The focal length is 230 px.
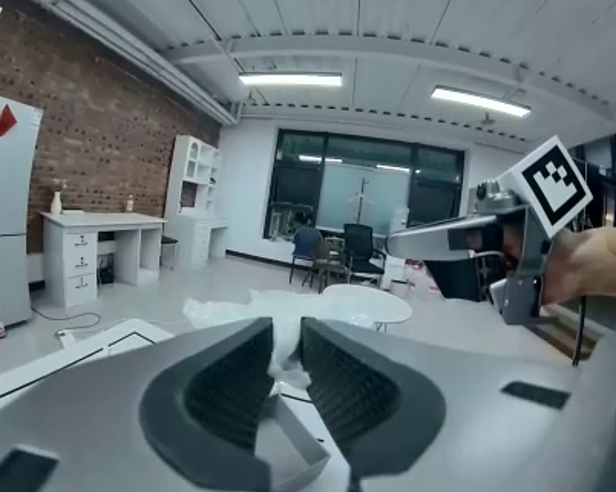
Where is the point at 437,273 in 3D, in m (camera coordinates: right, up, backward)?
(0.139, -0.032, -0.238)

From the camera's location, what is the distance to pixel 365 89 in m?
2.814

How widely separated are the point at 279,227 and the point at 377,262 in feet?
6.151

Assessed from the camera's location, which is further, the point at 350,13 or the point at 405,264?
the point at 405,264

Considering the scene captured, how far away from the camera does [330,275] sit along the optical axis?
4.000m

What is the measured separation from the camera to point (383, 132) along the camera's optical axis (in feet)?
12.475

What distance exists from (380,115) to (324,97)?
1.074 metres

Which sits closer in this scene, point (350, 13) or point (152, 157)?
point (350, 13)

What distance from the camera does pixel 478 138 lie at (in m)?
3.435

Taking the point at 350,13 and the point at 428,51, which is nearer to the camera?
the point at 350,13

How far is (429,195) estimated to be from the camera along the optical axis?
401.1 centimetres

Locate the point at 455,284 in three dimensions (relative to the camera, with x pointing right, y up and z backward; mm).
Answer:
(161, -45, -237)

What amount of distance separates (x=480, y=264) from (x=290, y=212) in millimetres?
4144

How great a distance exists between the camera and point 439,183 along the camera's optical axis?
3.965 metres

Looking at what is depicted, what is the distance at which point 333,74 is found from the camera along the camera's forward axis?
2.035m

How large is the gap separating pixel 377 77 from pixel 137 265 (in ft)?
12.086

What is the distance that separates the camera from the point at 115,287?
1.983 m

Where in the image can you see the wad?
[239,310]
